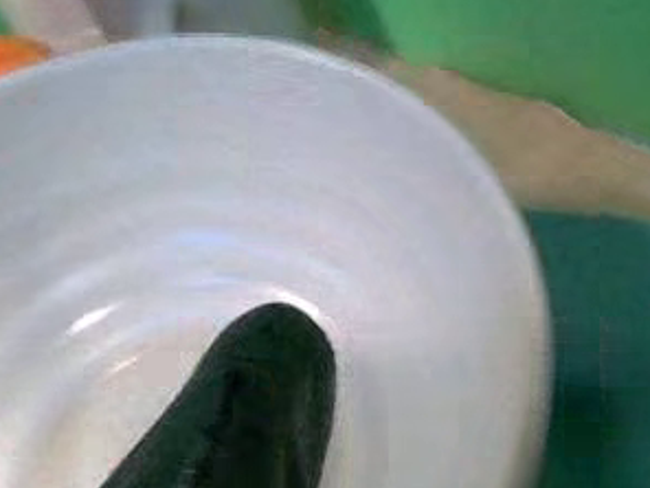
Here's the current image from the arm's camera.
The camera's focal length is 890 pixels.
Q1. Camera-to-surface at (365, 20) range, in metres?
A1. 0.355 metres

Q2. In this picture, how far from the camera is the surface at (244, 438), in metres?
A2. 0.076 metres

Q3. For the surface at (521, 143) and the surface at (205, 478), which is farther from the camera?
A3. the surface at (521, 143)

